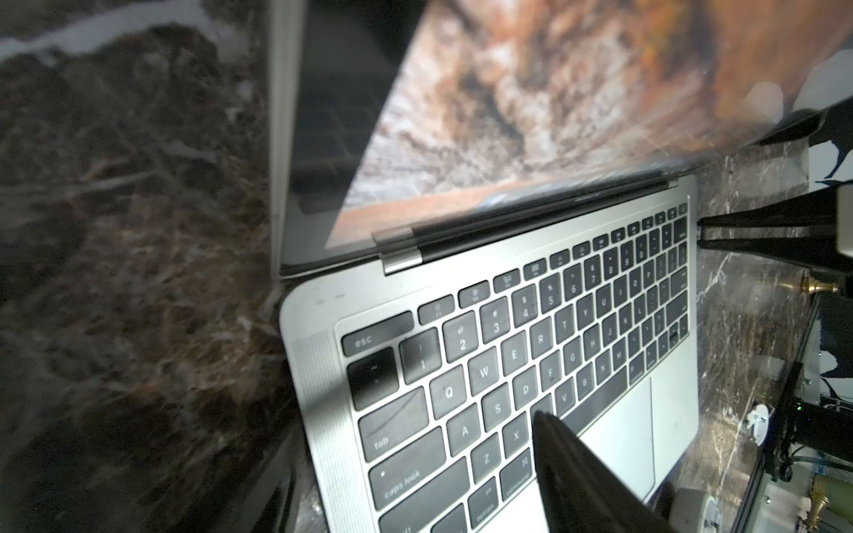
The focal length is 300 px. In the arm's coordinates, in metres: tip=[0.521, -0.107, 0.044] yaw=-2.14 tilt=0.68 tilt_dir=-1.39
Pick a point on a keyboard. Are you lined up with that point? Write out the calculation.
Keyboard: pixel (552, 336)
Where the gripper would land if it went straight down: (401, 409)
Offset right in the picture ≈ 0.089 m
Offset up in the picture ≈ 0.012 m
Picture right, in the arm's axes = (cos(yaw), sin(yaw)) = (cos(-2.14), sin(-2.14)) = (-0.539, -0.842)
Picture up, in the arm's axes = (-sin(yaw), cos(yaw)) = (0.842, -0.539)
Move = offset right * picture right + offset up * picture up = 0.089 * (-0.539, -0.842) + 0.012 * (0.842, -0.539) = (-0.038, -0.081) m
Goal = tip + move = (0.521, -0.107) + (-0.038, -0.081) = (0.483, -0.188) m
Length of the move = sqrt((-0.038)^2 + (-0.081)^2) = 0.089 m
Lined up (within 0.02 m)? 0.089 >= 0.02, so no
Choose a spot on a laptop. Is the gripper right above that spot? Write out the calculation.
Laptop: pixel (490, 295)
Where the gripper would land if it went straight down: (401, 409)
Offset right in the picture ≈ 0.044 m
Offset up in the picture ≈ 0.034 m
Picture right, in the arm's axes = (cos(yaw), sin(yaw)) = (cos(-2.14), sin(-2.14)) = (-0.539, -0.842)
Picture up, in the arm's axes = (-sin(yaw), cos(yaw)) = (0.842, -0.539)
Move = offset right * picture right + offset up * picture up = 0.044 * (-0.539, -0.842) + 0.034 * (0.842, -0.539) = (0.005, -0.055) m
Goal = tip + move = (0.521, -0.107) + (0.005, -0.055) = (0.526, -0.162) m
Length of the move = sqrt(0.005^2 + (-0.055)^2) = 0.055 m
Lined up (within 0.02 m)? 0.055 >= 0.02, so no
